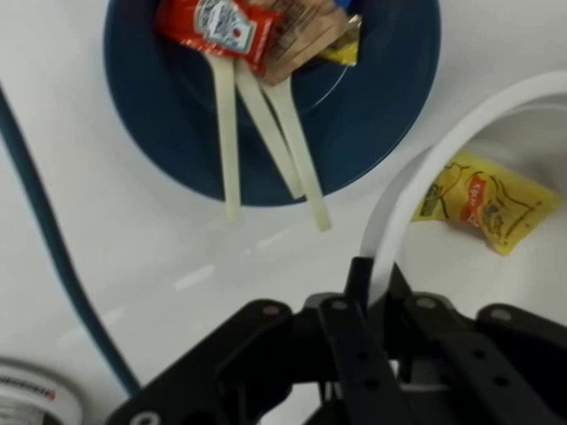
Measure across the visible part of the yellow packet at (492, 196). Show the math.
Physical size ≈ 3.0 cm
Edge pixels: (478, 230), (505, 167)
Apparent size = √((505 − 478)² + (230 − 167)²) = 69 px
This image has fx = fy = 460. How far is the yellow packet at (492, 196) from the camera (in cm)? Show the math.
Depth = focal length × physical size ÷ apparent size = 460 × 3.0 ÷ 69 = 20.0 cm
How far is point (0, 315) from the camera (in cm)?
43.2
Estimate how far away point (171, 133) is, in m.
0.282
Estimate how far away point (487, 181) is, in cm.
20.1
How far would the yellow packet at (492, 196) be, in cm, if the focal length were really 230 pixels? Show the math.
Depth = focal length × physical size ÷ apparent size = 230 × 3.0 ÷ 69 = 10.0 cm
